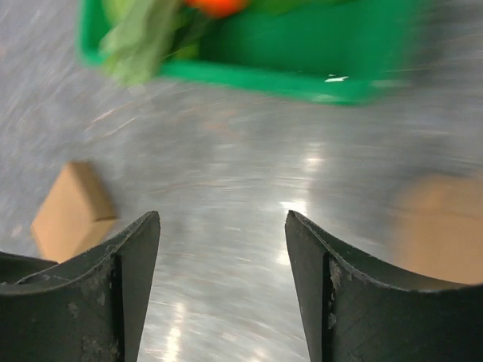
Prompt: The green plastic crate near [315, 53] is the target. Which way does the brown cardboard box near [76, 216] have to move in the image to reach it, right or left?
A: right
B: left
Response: A

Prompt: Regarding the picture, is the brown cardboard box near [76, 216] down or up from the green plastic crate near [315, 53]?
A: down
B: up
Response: A

